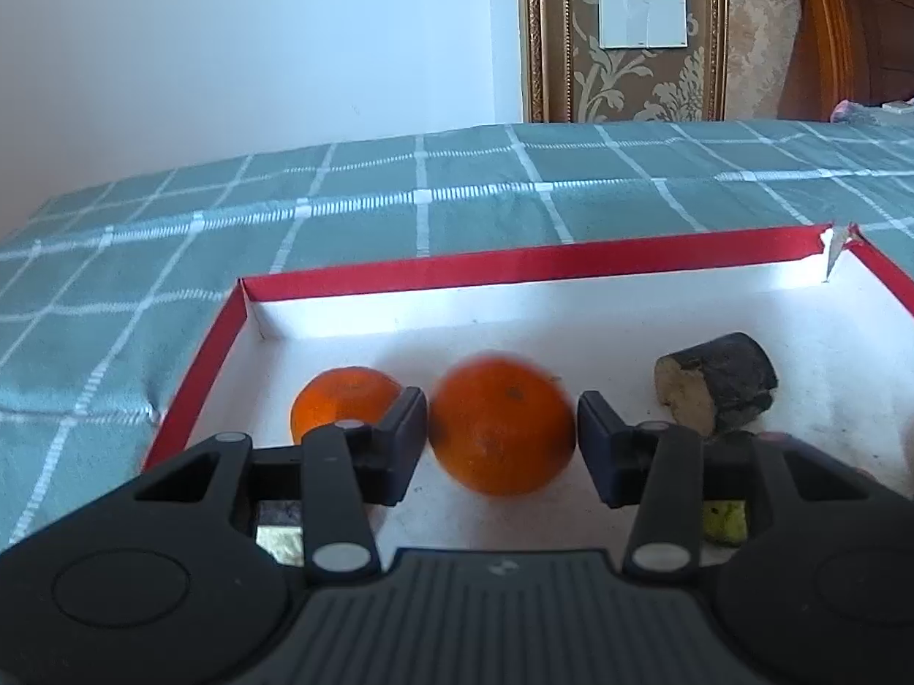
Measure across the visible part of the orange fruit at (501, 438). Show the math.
Physical span ≈ 3.7 cm
Edge pixels: (501, 354), (501, 495)
Span in the image = 495 − 354 = 141 px
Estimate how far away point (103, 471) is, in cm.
17.1
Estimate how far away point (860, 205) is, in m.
0.372
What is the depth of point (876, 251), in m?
0.238
